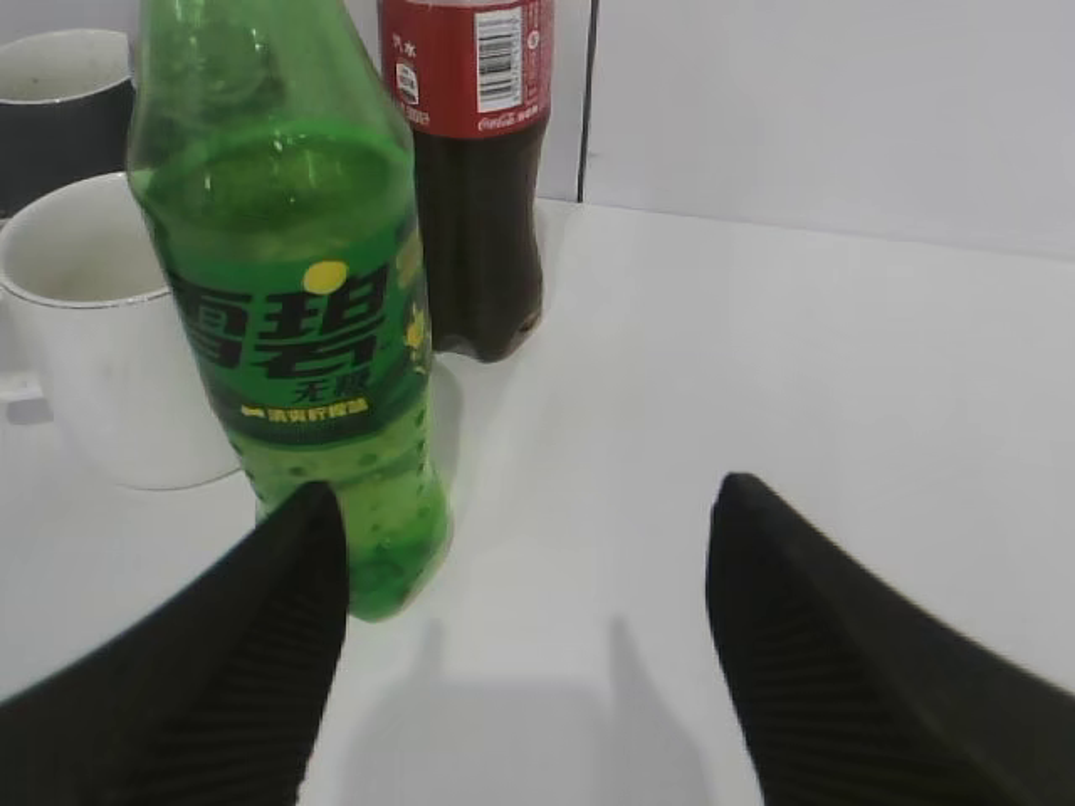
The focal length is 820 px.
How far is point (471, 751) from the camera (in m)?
0.229
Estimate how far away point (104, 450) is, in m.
0.277
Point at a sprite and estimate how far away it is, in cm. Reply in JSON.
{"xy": [271, 155], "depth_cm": 15.4}
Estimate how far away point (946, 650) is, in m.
0.075
